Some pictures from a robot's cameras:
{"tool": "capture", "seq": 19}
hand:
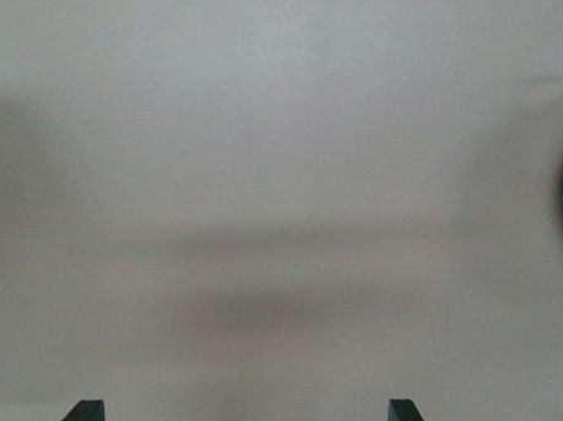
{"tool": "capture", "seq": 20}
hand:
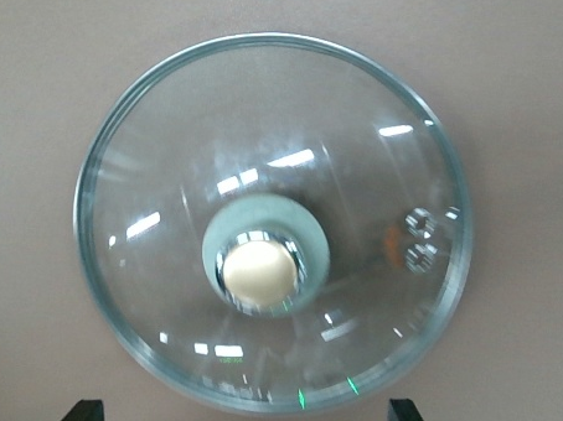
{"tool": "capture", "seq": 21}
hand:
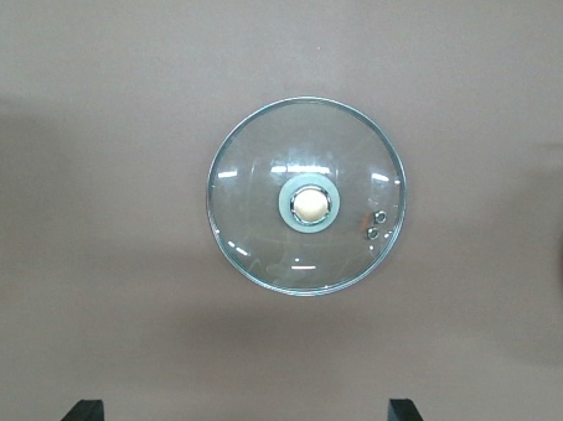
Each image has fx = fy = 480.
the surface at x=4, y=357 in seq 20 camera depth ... 32.2 cm.
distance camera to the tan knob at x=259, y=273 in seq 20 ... 24.2 cm.
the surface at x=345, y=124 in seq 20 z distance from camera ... 27.2 cm.
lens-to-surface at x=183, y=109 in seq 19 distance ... 55.6 cm.
